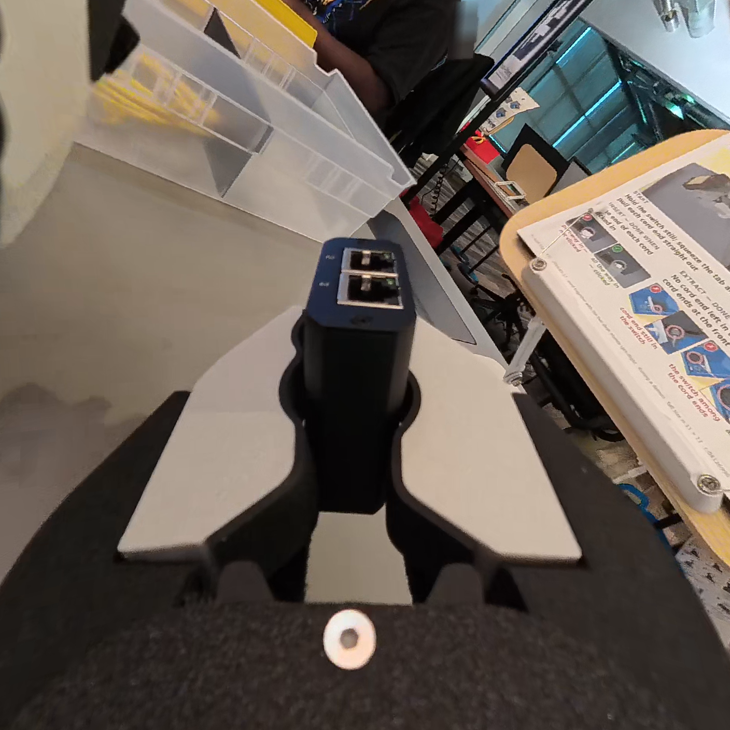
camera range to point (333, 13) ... 1080 millimeters
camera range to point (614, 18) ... 4817 millimeters
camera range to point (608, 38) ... 4904 millimeters
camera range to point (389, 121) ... 1390 millimeters
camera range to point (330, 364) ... 78 millimeters
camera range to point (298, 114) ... 283 millimeters
